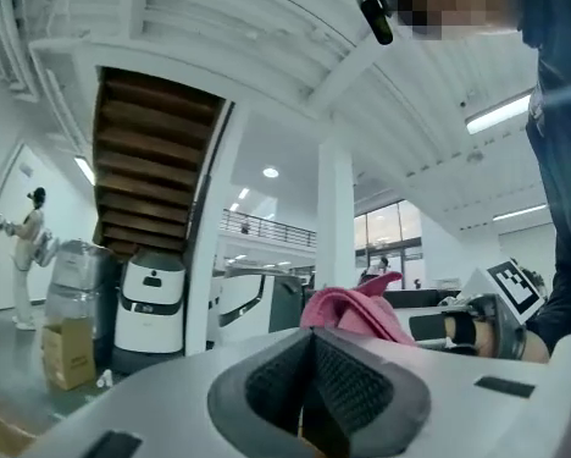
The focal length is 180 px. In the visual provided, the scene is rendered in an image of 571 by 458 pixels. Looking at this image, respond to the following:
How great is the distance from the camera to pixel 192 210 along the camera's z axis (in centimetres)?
226.4

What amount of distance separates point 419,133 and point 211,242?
2.407 metres

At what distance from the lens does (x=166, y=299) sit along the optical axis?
1435 millimetres

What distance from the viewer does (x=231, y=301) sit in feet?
4.557

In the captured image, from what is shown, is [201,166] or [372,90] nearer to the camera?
[372,90]

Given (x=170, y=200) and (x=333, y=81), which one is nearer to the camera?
(x=333, y=81)

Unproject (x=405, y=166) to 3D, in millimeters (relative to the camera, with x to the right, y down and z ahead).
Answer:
(1731, -939, 2293)

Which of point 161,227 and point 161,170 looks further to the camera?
point 161,227

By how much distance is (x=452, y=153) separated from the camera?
1.788 metres

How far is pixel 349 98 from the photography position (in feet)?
4.978

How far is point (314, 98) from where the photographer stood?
1465 mm

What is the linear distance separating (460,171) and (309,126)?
2140 mm

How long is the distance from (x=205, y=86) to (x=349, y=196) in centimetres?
154.9

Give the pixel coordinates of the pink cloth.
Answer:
(355, 309)

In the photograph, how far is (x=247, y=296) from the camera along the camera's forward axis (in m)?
1.401

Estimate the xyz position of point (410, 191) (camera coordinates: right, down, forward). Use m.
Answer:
(1.895, -0.605, 2.416)

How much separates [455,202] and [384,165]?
2339 mm

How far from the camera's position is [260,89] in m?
1.329
